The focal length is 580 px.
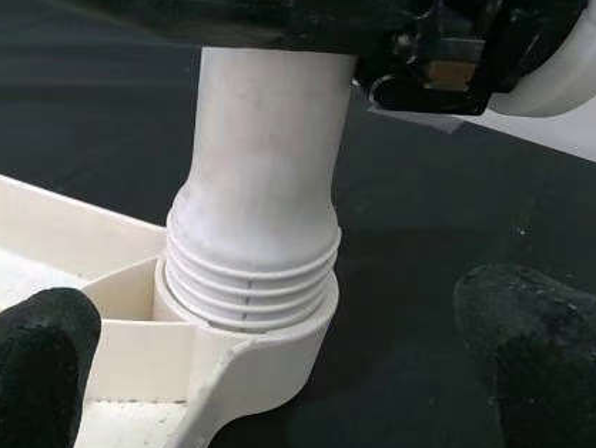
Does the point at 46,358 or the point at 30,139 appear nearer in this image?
the point at 46,358

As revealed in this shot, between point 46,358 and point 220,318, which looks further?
point 220,318

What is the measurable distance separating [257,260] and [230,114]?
46 mm

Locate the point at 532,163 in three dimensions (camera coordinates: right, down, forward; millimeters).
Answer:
(169, -44, 439)

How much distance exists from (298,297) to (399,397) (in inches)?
3.03

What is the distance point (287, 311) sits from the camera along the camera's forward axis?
186 mm

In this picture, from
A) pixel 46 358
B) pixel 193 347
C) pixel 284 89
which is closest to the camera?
pixel 46 358

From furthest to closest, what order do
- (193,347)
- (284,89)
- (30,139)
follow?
(30,139), (193,347), (284,89)

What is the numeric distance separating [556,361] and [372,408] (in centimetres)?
15.8

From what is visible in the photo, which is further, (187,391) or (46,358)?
(187,391)

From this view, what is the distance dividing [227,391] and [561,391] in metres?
0.14

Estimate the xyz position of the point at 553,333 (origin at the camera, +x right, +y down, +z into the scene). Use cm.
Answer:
(3.4, 1.5, 8.0)

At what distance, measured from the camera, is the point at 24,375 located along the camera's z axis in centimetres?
6.9

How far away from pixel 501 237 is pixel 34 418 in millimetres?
318

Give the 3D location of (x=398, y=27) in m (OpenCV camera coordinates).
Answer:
(0.018, -0.036, 0.109)

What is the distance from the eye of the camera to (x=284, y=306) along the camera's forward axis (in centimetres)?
18.4

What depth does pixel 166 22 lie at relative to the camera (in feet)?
0.32

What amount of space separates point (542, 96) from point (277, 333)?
107mm

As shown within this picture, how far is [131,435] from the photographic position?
0.19 meters

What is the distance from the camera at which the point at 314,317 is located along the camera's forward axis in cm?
19.9

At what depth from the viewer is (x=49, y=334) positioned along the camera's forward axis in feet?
0.25

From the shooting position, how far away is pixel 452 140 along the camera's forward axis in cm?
44.6

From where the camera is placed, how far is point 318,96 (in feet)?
0.47
